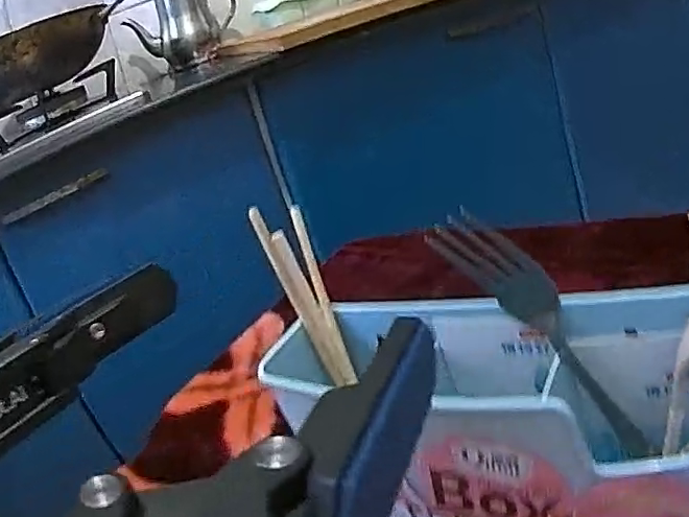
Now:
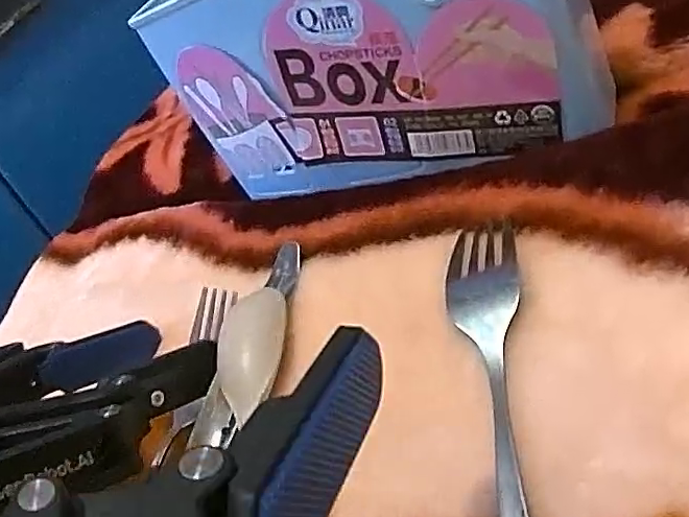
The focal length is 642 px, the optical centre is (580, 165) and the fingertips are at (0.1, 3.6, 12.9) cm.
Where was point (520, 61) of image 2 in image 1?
[669, 516]
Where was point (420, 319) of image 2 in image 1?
out of view
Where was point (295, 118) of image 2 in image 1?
[436, 511]
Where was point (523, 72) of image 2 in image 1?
out of view
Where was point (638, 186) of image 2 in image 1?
out of view
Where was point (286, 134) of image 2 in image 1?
out of view
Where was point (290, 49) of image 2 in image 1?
[448, 471]
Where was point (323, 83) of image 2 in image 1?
[474, 500]
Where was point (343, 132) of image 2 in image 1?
out of view
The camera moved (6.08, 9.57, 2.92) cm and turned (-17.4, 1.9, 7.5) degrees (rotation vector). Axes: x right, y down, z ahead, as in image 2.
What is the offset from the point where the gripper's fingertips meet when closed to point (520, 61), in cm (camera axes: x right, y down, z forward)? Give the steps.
Match in image 1: (669, 516)
Lens distortion: too large to triangulate
Estimated depth ≈ 22.3 cm
Right of the camera = (x - centre x) * depth / focal length = (520 - 580) * 22.3 / 642 = -2.1 cm
Down from the camera = (y - centre y) * depth / focal length = (61 - 165) * 22.3 / 642 = -3.6 cm
Offset = (right, down, depth) - fingertips = (-2.1, -3.6, 22.3) - (0.1, 3.6, 12.9) = (-2.2, -7.2, 9.4) cm
Between the fingers? no
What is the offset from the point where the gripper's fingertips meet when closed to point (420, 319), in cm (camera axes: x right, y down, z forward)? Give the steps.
Match in image 1: out of view, so can't triangulate
Estimated depth ≈ 19.3 cm
Right of the camera ≈ -5.0 cm
Down from the camera ≈ 4.8 cm
Offset = (right, down, depth) - fingertips = (-5.0, 4.8, 19.3) - (0.1, 3.6, 12.9) = (-5.1, 1.2, 6.4) cm
Between the fingers? no
